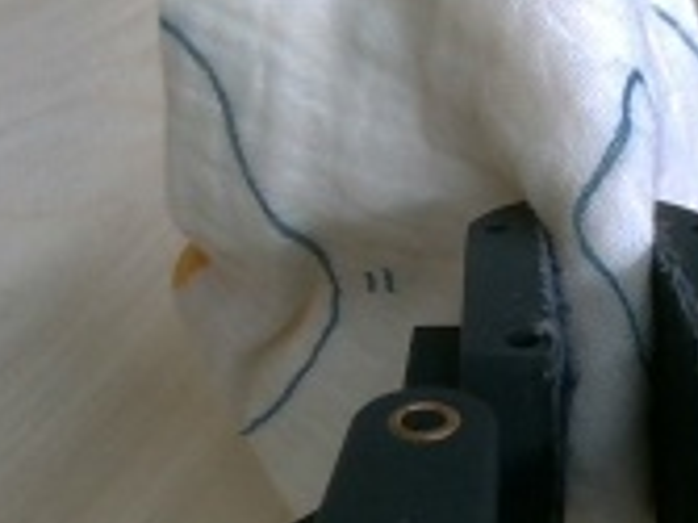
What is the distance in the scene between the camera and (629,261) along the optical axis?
8.2 centimetres

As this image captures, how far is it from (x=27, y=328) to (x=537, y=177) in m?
0.134

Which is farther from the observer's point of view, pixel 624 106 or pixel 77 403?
pixel 77 403

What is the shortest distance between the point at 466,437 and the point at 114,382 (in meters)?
0.140

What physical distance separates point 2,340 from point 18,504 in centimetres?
3.1

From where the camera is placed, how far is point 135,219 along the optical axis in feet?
0.681

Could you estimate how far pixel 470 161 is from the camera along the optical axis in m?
0.091

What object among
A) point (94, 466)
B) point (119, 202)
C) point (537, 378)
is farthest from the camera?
point (119, 202)

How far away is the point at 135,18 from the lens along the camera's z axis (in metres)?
0.229

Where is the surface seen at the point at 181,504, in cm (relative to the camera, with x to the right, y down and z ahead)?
(-3.1, 4.7, 18.8)

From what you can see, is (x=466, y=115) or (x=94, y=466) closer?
(x=466, y=115)

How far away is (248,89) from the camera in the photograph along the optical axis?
0.307ft

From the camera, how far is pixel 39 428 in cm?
18.4

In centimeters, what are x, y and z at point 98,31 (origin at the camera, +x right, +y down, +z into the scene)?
(-5.7, -5.4, 22.4)

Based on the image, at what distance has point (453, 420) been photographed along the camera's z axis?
0.214 ft

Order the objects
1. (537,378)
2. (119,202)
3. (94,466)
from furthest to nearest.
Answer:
1. (119,202)
2. (94,466)
3. (537,378)

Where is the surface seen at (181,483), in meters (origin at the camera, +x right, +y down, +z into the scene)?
(-0.032, 0.043, 0.189)

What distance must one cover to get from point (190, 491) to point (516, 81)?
0.428ft

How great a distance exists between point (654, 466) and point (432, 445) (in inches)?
1.20

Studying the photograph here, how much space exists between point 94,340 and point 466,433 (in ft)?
0.467

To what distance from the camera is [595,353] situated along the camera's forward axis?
8.3cm

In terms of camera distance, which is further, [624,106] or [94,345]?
[94,345]

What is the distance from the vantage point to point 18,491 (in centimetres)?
17.8
